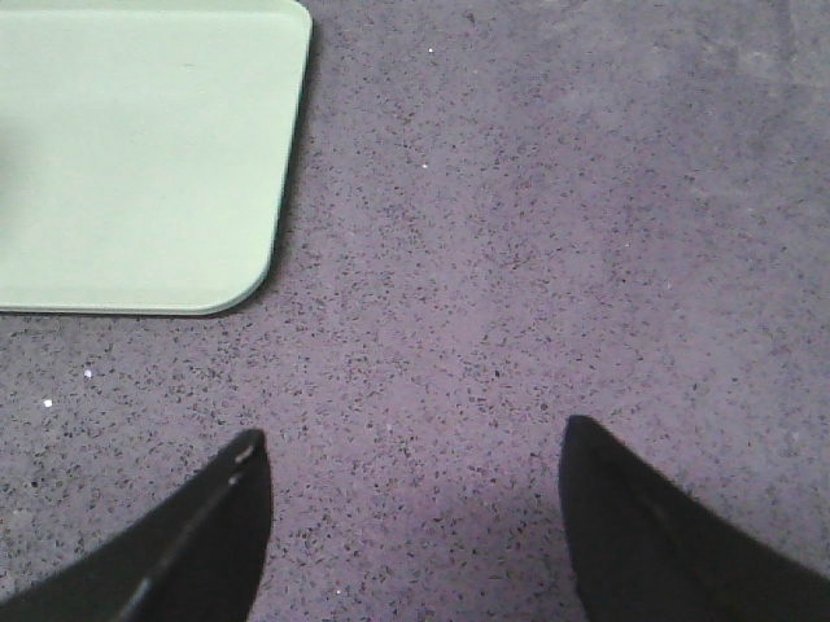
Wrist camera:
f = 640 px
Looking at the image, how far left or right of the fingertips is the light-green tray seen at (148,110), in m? left 0.174m
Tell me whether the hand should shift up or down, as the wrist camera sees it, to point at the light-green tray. up
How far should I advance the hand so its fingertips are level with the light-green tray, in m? 0.329m
